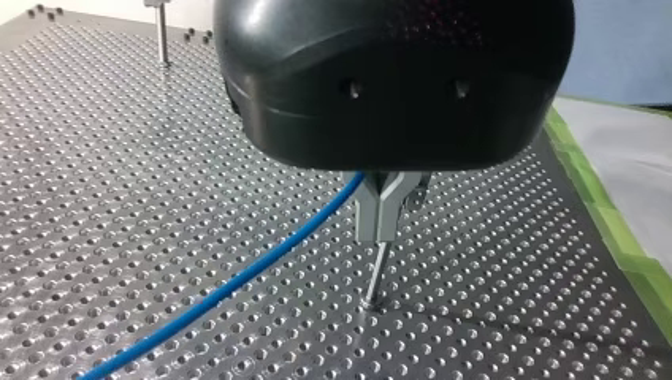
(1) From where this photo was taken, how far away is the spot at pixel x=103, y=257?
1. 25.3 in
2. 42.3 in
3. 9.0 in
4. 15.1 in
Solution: 4. 15.1 in
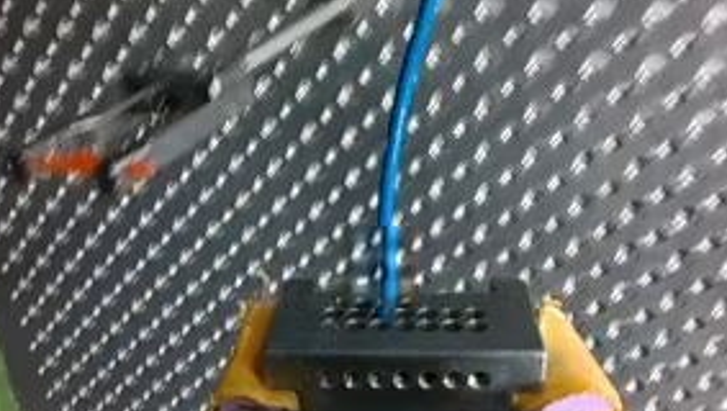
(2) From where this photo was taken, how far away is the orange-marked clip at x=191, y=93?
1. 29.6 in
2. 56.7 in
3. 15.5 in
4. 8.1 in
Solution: 4. 8.1 in
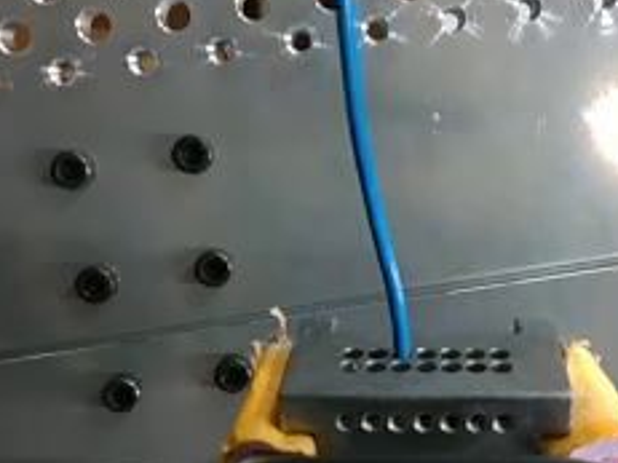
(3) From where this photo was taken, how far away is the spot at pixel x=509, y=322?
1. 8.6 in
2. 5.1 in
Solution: 1. 8.6 in
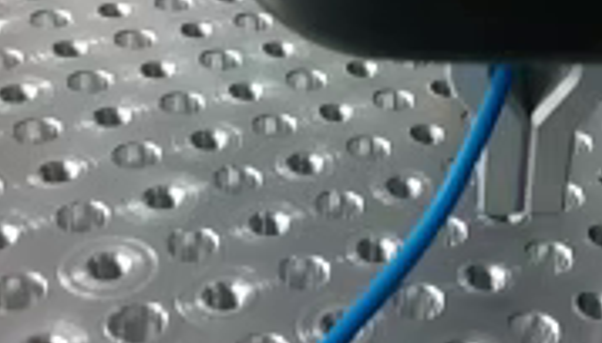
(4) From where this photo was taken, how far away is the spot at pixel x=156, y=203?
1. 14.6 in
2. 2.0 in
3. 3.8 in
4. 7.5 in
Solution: 4. 7.5 in
